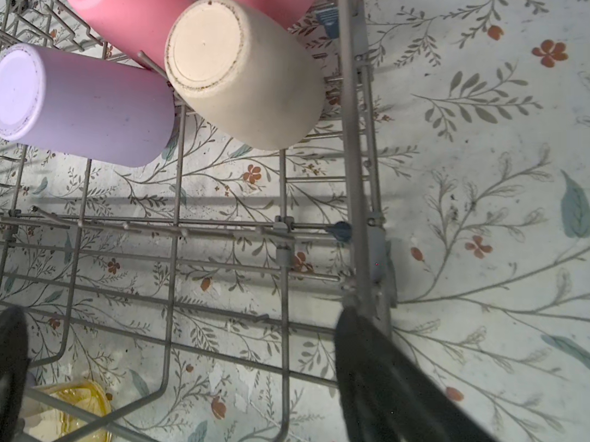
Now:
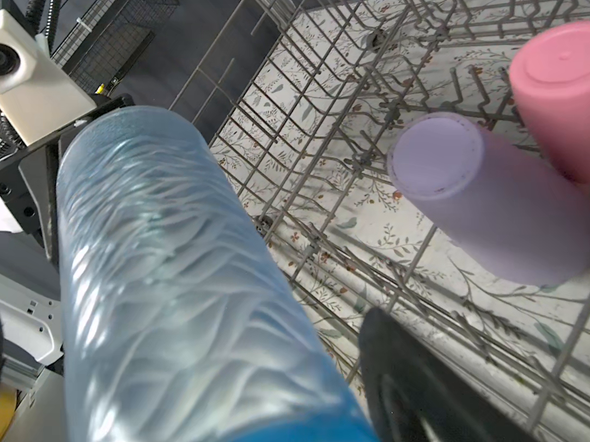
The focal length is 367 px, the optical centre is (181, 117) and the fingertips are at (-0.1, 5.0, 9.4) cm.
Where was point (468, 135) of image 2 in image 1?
[31, 59]
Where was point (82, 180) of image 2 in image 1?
out of view
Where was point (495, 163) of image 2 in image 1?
[60, 74]
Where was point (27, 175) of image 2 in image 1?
out of view
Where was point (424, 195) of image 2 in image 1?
[18, 131]
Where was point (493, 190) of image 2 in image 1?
[65, 99]
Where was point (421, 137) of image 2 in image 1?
[5, 78]
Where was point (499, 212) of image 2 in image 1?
[78, 114]
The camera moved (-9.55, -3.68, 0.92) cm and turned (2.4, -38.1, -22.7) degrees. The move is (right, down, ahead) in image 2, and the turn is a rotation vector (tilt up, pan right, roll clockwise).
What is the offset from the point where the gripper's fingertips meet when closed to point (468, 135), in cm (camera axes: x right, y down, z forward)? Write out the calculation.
Same point in image 1: (31, 59)
Lens distortion: small
Without the rotation = (31, 59) rotated by (-2.4, 38.1, 22.7) degrees = (310, 73)
Disparity in x = 310 - 468 = -158 px
Pixels from centre = 310 - 181 = 129 px
Depth = (focal length * move right - pixels from centre * move ahead) / disparity = (367 * (-9.55) - 129 * 0.92) / (-158) = (-3504.85 - 118.68) / (-158) = -3623.53 / (-158) = 22.9 cm
Right of the camera: about 18.1 cm
Down from the camera: about 1.1 cm
From the fingertips = (right, down, depth) - fingertips = (18.1, 1.1, 22.9) - (-0.1, 5.0, 9.4) = (18.2, -3.9, 13.5) cm
Between the fingers? no
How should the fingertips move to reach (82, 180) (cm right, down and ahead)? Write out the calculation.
Same point in image 1: out of view, so can't triangulate
Depth: about 13.9 cm
Right of the camera = (x - centre x) * depth / focal length = (82 - 181) * 13.9 / 367 = -3.7 cm
Down from the camera = (y - centre y) * depth / focal length = (180 - 117) * 13.9 / 367 = 2.4 cm
From the fingertips = (right, down, depth) - fingertips = (-3.7, 2.4, 13.9) - (-0.1, 5.0, 9.4) = (-3.6, -2.6, 4.5) cm
Between the fingers? no
